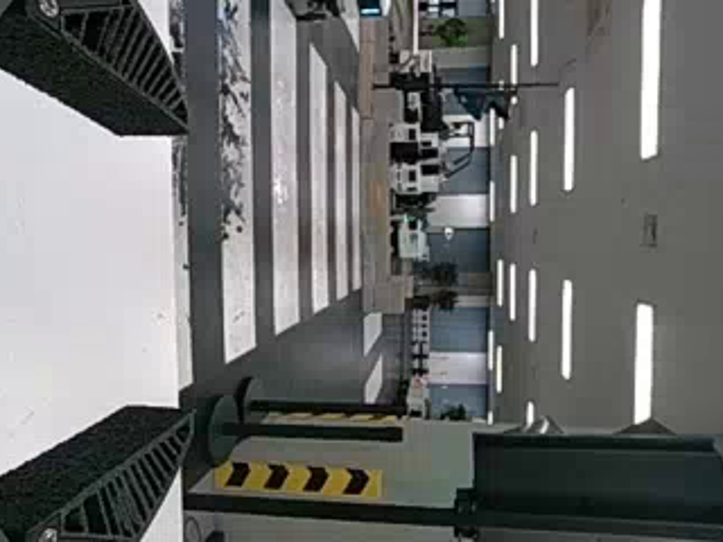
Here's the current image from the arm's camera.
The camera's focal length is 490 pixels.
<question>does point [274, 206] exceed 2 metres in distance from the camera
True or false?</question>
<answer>True.</answer>
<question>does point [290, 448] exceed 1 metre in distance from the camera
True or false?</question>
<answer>True.</answer>
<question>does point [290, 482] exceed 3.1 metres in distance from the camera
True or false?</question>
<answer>False.</answer>
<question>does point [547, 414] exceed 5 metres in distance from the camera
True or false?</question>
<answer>True.</answer>
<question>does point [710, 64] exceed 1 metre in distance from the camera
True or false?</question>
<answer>True.</answer>
